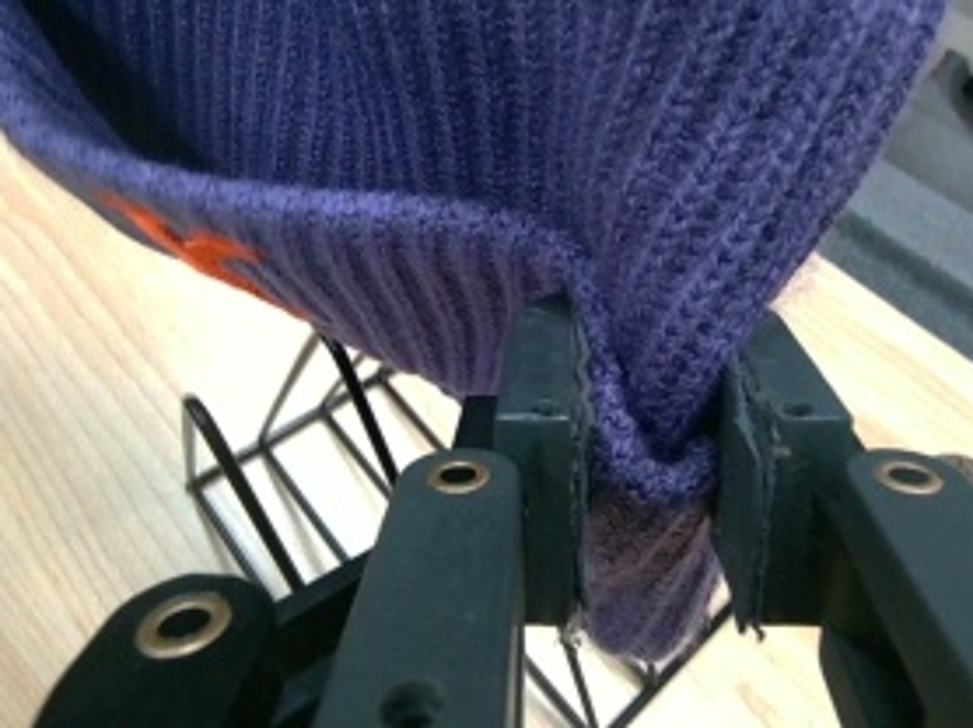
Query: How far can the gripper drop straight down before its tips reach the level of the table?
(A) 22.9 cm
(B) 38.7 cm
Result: (A) 22.9 cm
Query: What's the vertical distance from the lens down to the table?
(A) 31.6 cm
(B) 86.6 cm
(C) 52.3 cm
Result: (A) 31.6 cm
